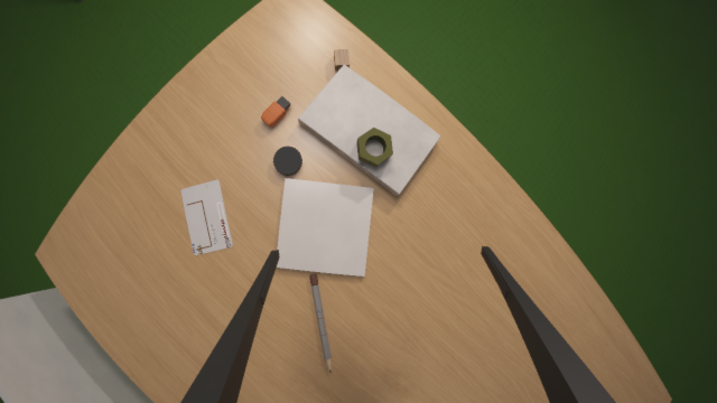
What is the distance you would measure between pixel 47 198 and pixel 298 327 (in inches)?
59.62

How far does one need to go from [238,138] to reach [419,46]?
1166mm

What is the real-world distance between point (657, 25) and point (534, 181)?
70.06 inches

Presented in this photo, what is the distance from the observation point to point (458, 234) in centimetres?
44.1

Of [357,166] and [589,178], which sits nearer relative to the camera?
[357,166]

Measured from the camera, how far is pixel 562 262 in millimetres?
456

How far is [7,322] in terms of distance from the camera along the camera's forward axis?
1.079ft

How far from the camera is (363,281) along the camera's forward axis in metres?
0.424

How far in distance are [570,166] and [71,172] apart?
2232 mm

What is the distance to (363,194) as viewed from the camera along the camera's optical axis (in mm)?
425

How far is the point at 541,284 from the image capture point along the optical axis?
450mm

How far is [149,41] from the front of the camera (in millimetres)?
1233

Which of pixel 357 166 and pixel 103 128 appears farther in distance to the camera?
pixel 103 128

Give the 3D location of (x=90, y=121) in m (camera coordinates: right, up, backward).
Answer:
(-1.167, 0.348, -1.181)

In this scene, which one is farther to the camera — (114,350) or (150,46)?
(150,46)

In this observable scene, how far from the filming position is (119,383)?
475mm

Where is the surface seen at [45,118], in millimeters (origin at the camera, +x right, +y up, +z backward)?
(-1482, 395, -1151)
